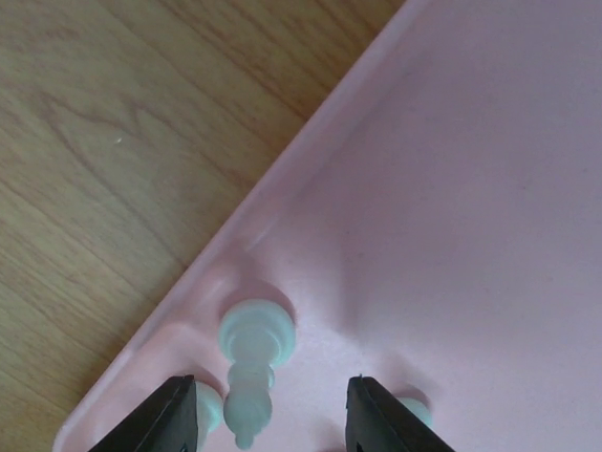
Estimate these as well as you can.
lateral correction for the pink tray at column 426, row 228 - right
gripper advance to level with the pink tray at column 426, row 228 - 17 millimetres
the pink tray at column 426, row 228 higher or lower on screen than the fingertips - higher
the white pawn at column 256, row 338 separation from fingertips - 15 millimetres
